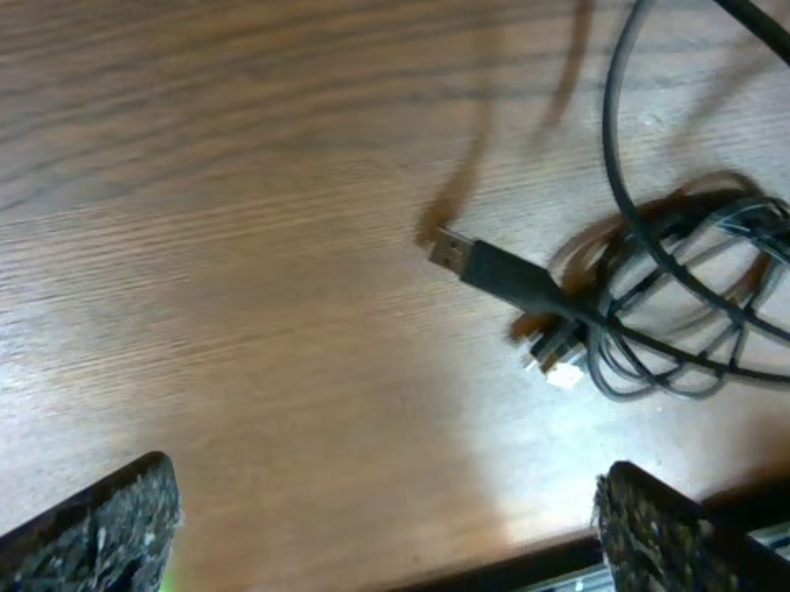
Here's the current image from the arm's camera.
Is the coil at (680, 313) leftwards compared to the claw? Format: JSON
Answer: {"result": false}
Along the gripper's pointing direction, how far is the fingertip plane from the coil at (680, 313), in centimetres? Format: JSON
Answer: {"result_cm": 13.4}
